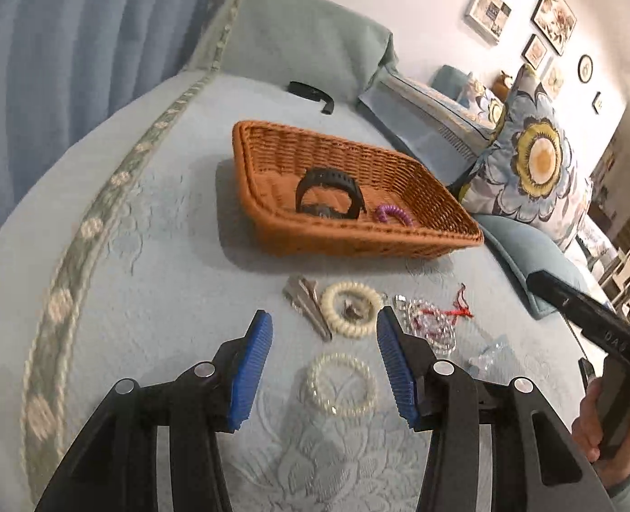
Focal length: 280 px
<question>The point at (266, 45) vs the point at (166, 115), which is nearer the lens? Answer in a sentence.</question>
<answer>The point at (166, 115) is closer to the camera.</answer>
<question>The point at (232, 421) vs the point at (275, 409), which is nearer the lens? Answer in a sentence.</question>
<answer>The point at (232, 421) is closer to the camera.</answer>
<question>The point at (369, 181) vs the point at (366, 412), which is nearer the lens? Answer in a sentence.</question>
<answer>The point at (366, 412) is closer to the camera.</answer>
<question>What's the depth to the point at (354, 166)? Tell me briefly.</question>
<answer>About 37 cm.</answer>
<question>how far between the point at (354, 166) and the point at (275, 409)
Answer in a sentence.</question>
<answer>I get 32 cm.</answer>
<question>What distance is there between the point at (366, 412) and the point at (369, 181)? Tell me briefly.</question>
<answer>Looks like 31 cm.</answer>
